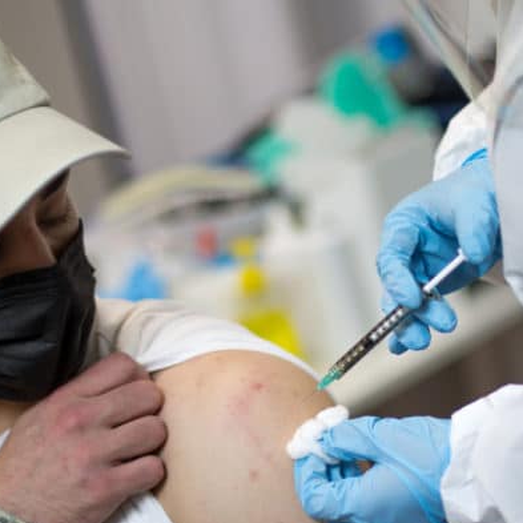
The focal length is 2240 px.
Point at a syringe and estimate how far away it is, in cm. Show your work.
Pixel: (386, 326)
Opposite edges: (318, 387), (463, 257)
Span in pixels = √((463 - 318)² + (387 - 257)²) = 195 px
Physical span ≈ 12.5 cm
Depth = focal length × physical span / span in pixels = 2240 × 12.5 / 195 = 143.6 cm
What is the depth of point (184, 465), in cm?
145.9
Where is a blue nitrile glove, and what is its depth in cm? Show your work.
Pixel: (437, 245)
Opposite edges: (389, 349), (482, 153)
Span in pixels = √((482 - 389)² + (349 - 153)²) = 217 px
Physical span ≈ 14.3 cm
Depth = focal length × physical span / span in pixels = 2240 × 14.3 / 217 = 147.6 cm
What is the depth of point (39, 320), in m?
1.467
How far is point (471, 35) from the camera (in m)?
1.290
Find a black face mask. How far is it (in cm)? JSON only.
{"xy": [12, 329], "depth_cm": 146.7}
